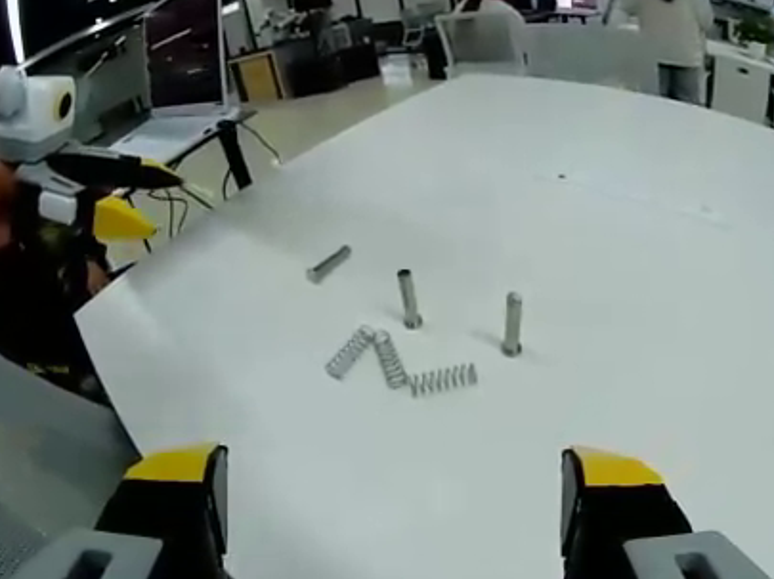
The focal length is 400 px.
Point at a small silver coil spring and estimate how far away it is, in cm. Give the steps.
Pixel: (339, 365)
Edge pixels: (330, 375), (371, 329)
Span in pixels = sqrt((371 - 330)**2 + (375 - 329)**2) = 62 px
Real span ~ 5.6 cm
Distance from the camera = focal length * real span / span in pixels = 400 * 5.6 / 62 = 36.1 cm
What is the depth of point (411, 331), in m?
0.352
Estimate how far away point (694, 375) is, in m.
0.249
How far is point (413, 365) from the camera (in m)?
0.322
